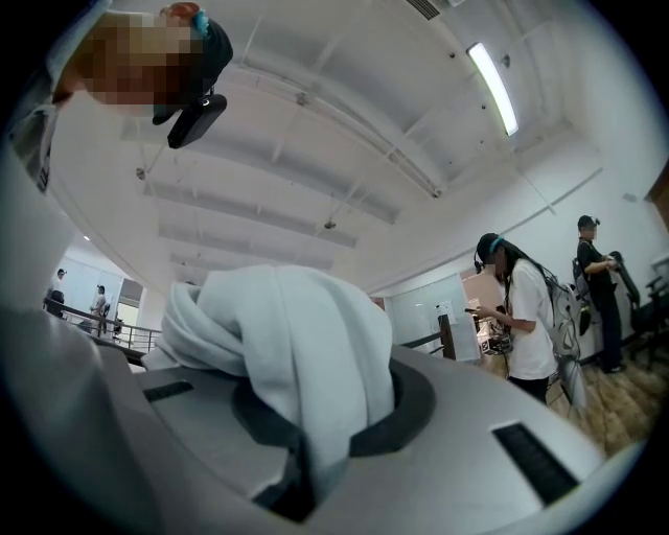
distance from the surface at (213, 257) to the surface at (231, 247) is roughly 0.82 m
In the depth comparison of the surface at (366, 233) and the surface at (338, 219), the closer one is the surface at (338, 219).
The camera depth at the surface at (213, 166) is 2.08 m.
The surface at (231, 247) lies at roughly 3.94 m from the camera.
